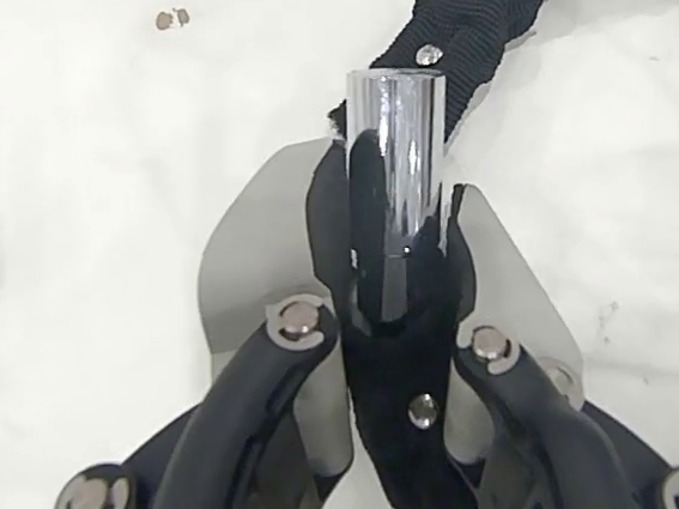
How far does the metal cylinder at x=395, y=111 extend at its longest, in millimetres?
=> Approximately 51 millimetres
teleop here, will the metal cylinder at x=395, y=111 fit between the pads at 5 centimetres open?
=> Yes
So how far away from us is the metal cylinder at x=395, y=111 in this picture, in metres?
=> Approximately 0.116 metres
